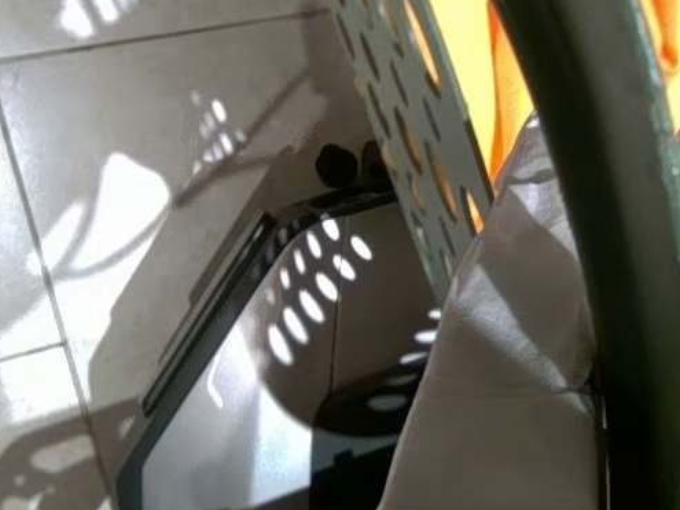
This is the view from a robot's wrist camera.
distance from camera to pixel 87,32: 69.0 cm
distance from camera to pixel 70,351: 73.6 cm
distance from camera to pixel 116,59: 69.7 cm
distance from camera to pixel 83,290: 72.7 cm
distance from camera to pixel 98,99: 70.0 cm
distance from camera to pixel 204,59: 70.8 cm
